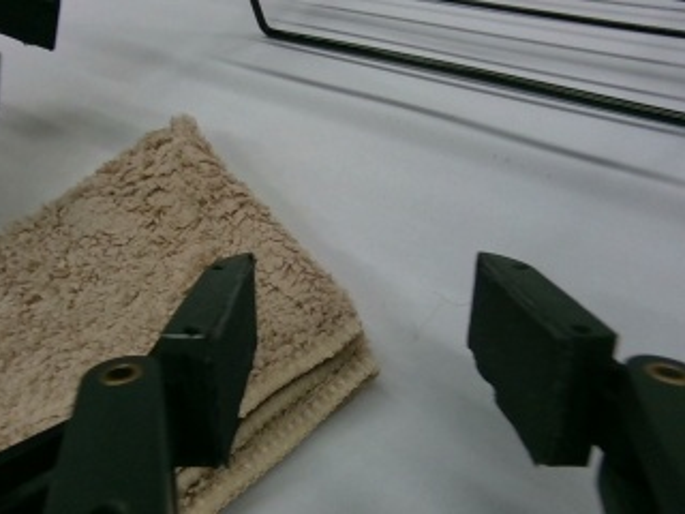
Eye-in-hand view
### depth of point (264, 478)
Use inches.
Maybe 4.9 in.

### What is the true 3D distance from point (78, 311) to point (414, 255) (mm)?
That's roughly 118 mm.

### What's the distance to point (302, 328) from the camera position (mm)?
The camera is 120 mm from point (302, 328).

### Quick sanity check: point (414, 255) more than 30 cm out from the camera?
No.

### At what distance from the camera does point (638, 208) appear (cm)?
Its depth is about 15.0 cm.

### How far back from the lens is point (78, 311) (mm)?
Roughly 159 mm from the viewpoint.

